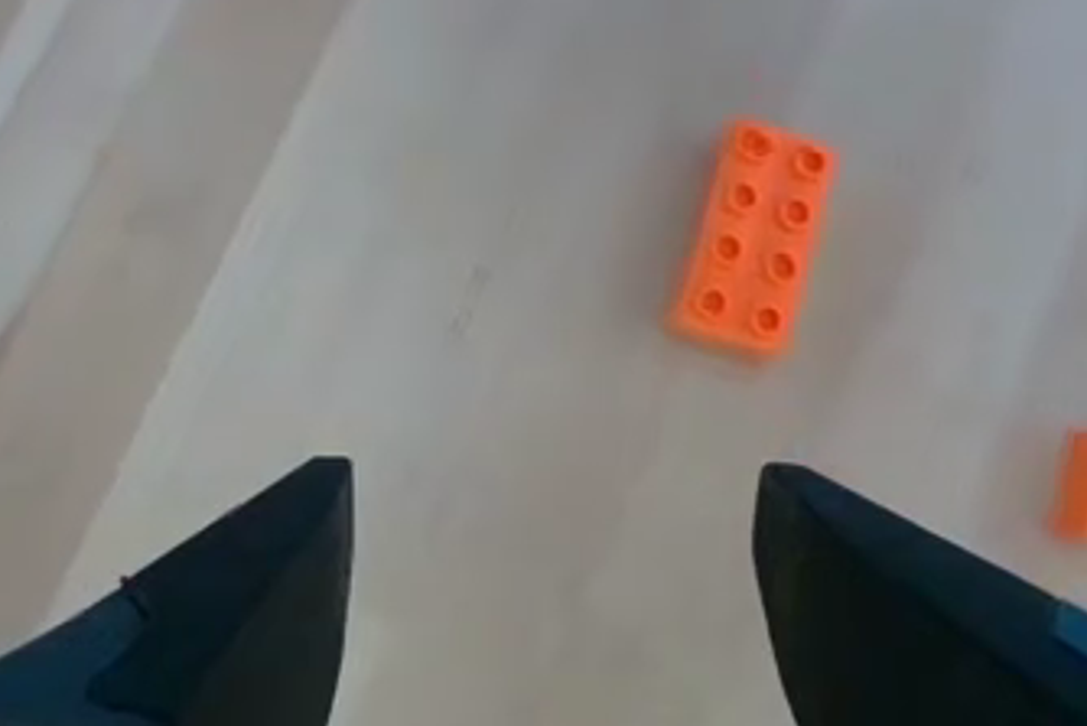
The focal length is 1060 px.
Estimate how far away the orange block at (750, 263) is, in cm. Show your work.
Real span ≈ 6.5 cm
Edges: (724, 345), (792, 134)
Span in the image = √((792 − 724)² + (345 − 134)²) = 222 px
Depth = focal length × real span ÷ span in the image = 1060 × 6.5 ÷ 222 = 31.0 cm
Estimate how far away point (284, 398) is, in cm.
31.6
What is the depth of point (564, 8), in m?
0.333
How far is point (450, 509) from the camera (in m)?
0.311
